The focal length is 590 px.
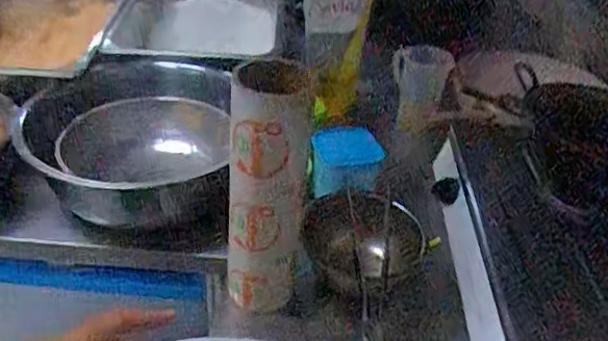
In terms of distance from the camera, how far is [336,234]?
815 mm

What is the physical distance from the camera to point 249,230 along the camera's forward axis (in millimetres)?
731

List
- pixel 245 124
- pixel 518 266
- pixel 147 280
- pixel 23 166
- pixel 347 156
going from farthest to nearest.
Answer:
pixel 147 280 > pixel 23 166 > pixel 347 156 > pixel 518 266 > pixel 245 124

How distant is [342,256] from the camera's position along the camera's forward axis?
81.5 cm

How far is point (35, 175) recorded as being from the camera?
2.931 ft

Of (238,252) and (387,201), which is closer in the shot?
(238,252)

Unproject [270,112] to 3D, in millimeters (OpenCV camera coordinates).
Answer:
(-36, -61, 616)

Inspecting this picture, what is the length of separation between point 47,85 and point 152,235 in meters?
0.409

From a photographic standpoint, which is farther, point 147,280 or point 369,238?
point 147,280

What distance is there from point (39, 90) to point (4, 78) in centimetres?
14.4

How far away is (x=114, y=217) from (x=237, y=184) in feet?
0.980

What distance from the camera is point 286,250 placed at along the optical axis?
0.770 m

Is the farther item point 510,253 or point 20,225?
point 20,225

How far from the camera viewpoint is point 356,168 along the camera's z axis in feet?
2.719

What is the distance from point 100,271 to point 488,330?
0.662 metres

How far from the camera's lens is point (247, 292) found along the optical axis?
0.787 m

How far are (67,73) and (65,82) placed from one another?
0.018 meters

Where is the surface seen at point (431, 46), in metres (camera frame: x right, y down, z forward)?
(0.154, -0.151, 0.710)

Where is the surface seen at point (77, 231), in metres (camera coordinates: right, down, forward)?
(-0.364, 0.098, 0.945)

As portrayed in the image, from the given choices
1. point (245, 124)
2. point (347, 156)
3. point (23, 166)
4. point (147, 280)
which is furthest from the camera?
point (147, 280)

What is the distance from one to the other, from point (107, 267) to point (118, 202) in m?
0.203

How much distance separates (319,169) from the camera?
2.565ft

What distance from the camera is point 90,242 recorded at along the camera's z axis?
956 millimetres
